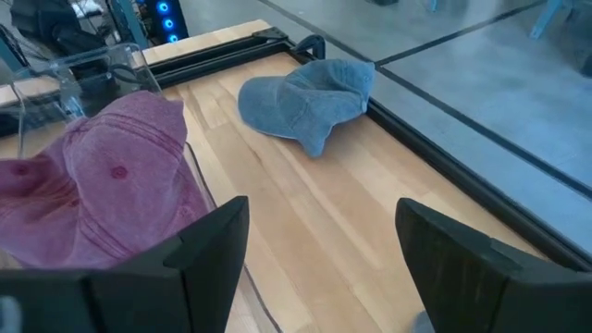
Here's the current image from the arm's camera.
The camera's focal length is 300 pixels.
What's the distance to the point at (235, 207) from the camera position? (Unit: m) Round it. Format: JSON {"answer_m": 0.10}
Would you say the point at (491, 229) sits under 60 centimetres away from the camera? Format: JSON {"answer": true}
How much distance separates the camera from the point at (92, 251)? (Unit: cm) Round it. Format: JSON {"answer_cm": 21}
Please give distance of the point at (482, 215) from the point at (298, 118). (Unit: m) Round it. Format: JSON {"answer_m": 0.25}
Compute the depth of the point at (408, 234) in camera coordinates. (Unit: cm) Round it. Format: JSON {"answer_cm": 10}
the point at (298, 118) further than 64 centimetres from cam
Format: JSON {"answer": false}
